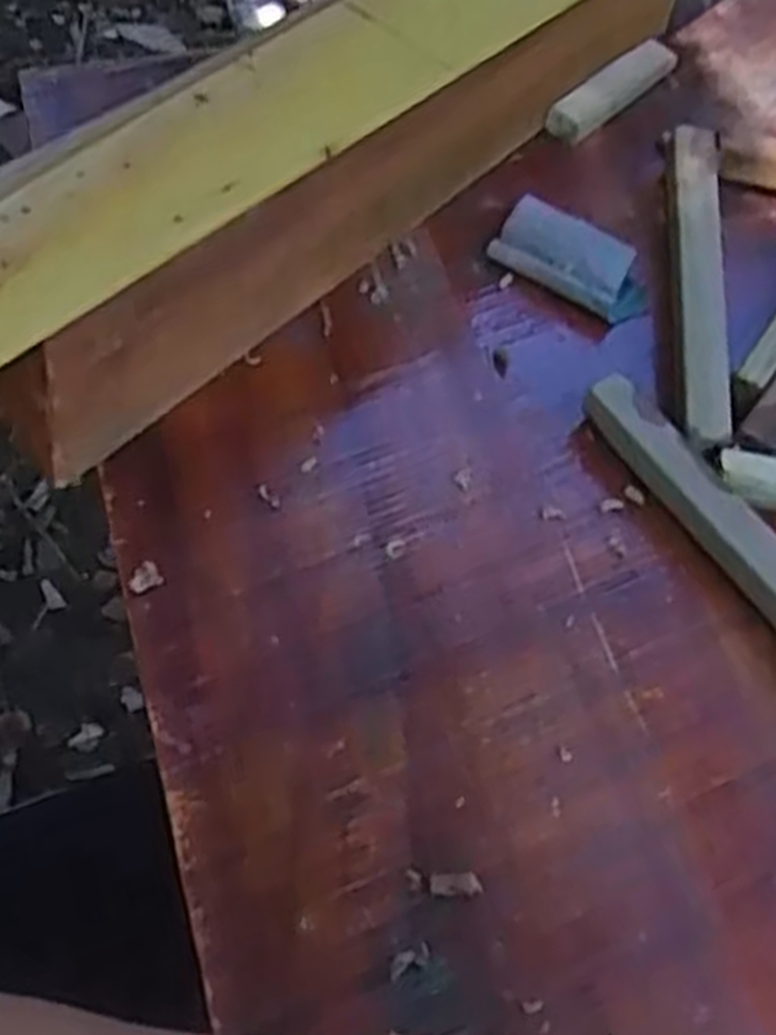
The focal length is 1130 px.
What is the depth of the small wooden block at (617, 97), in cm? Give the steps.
Endpoints: (550, 134), (669, 48)
Actual size ~ 5.1 cm
Size in the image = sqrt((669 - 550)**2 + (134 - 48)**2) = 147 px
Distance = focal length * actual size / size in the image = 1130 * 5.1 / 147 = 39.2 cm
